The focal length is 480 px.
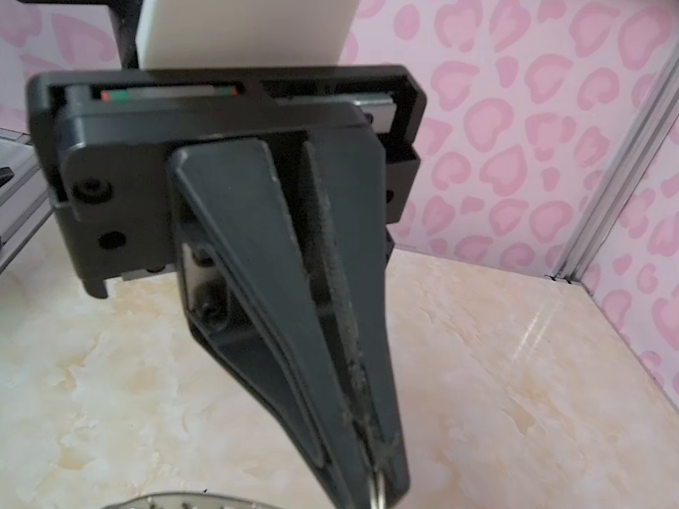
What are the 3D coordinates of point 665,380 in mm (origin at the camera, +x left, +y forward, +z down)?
(-421, 575, 152)

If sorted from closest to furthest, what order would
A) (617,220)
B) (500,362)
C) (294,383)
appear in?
(294,383) → (500,362) → (617,220)

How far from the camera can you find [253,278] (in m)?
0.100

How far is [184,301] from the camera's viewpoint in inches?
5.42

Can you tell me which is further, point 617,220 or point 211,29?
point 617,220

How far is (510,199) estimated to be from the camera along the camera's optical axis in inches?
28.47

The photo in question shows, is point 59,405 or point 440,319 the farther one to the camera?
point 440,319

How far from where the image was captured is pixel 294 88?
0.131 meters

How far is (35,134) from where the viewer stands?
0.355 ft

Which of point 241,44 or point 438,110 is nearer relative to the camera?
point 241,44

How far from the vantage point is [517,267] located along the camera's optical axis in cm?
78.7

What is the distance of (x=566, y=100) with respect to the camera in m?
0.651

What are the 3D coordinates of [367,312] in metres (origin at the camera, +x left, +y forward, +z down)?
(-0.007, 0.104, 0.012)

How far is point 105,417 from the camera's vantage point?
0.351 meters

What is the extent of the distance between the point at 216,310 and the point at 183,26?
6.7 centimetres

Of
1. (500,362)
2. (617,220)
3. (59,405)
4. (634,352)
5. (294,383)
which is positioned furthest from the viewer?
(617,220)

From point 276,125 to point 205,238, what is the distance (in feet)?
0.097

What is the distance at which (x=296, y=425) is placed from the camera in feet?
0.369

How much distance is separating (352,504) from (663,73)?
2.458ft

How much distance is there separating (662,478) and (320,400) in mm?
491

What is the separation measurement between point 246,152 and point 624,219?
74.3 cm

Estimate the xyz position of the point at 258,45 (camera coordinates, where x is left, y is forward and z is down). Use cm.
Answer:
(2.0, 12.5, -4.9)
